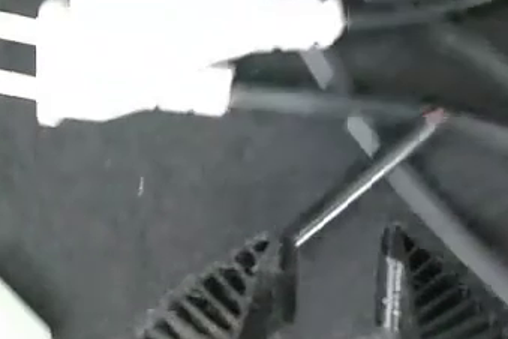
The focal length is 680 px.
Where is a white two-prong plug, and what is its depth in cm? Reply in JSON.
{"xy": [155, 60], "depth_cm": 13.8}
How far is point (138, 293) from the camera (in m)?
0.17
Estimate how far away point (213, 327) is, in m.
0.10
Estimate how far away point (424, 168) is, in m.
0.15
